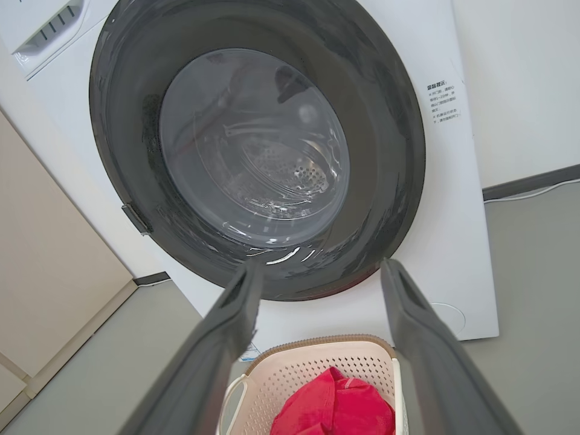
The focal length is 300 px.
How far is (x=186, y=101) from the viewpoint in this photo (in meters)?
0.456

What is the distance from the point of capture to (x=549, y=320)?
1.681ft

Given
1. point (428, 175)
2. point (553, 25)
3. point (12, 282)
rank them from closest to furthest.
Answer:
1. point (428, 175)
2. point (553, 25)
3. point (12, 282)

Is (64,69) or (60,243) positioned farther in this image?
(60,243)

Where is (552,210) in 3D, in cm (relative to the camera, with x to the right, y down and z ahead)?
(75.8, -2.4, 78.4)

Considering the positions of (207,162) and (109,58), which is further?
(207,162)

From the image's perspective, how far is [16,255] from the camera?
1.229m

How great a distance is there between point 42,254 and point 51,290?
0.158 metres

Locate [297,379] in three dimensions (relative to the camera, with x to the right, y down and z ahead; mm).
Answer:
(14, 333, 586)

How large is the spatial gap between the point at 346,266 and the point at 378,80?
267 millimetres

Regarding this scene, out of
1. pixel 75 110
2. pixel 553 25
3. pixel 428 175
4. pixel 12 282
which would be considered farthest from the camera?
pixel 12 282

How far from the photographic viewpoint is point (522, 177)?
0.963 m

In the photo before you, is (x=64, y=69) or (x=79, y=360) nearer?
(x=64, y=69)

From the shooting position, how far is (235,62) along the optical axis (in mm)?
400

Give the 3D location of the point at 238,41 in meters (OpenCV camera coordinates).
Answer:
(-0.061, -0.207, 0.371)

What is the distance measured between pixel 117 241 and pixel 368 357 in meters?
1.459

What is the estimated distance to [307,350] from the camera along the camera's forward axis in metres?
0.556

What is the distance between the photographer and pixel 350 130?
382mm

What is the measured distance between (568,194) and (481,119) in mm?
346

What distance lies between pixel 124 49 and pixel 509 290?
2.714 ft

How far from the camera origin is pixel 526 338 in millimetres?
505

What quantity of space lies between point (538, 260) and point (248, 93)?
743 millimetres

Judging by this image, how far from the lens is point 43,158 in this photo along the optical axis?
1.380 meters
